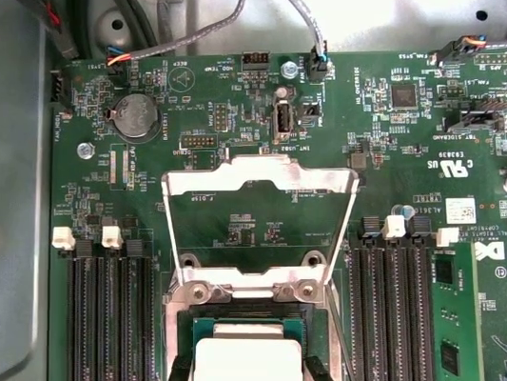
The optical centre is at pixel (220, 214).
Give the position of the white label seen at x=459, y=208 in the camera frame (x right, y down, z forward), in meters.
(0.107, -0.003, 0.167)
